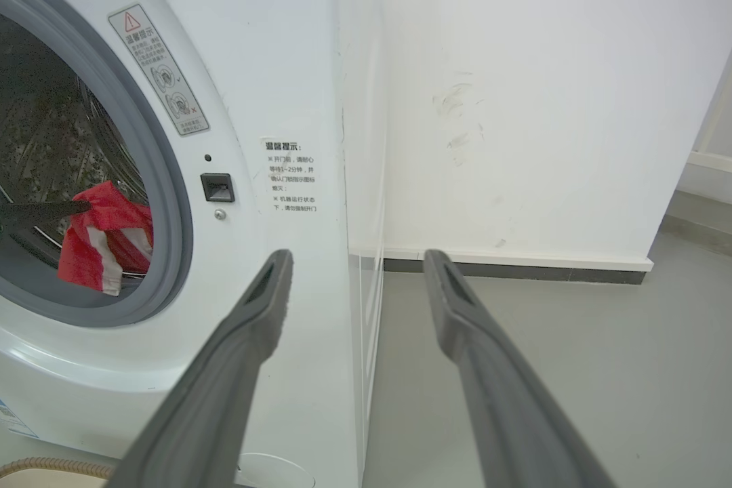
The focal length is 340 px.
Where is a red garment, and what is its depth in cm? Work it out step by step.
Position in the image: (108, 234)
Edges: (97, 290), (120, 193)
Size in pixels = sqrt((120 - 97)^2 + (290 - 193)^2) = 100 px
Physical size: about 11.3 cm
Depth = focal length * physical size / size in pixels = 340 * 11.3 / 100 = 38.4 cm
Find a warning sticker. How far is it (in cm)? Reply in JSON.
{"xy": [129, 21], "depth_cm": 20.1}
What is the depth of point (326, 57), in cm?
17.8
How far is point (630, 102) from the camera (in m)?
0.669
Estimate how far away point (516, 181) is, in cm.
78.6
